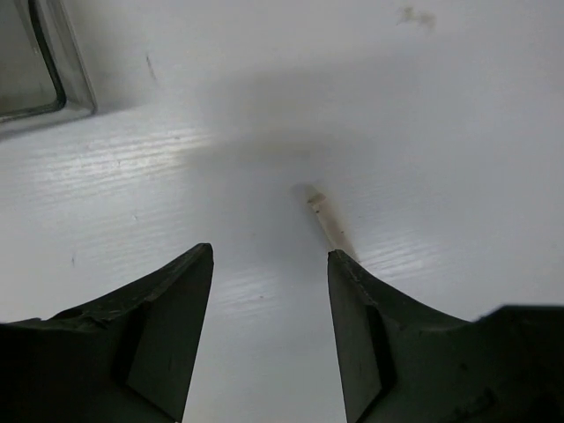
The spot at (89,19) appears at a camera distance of 8 inches.
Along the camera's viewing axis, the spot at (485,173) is 10 inches out.
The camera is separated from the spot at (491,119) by 10 inches.
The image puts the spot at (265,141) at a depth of 9 inches.
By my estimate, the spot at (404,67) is 9 inches from the camera.
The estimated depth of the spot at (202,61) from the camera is 8 inches.
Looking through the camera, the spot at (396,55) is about 9 inches away.
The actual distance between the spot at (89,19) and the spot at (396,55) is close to 7 inches.
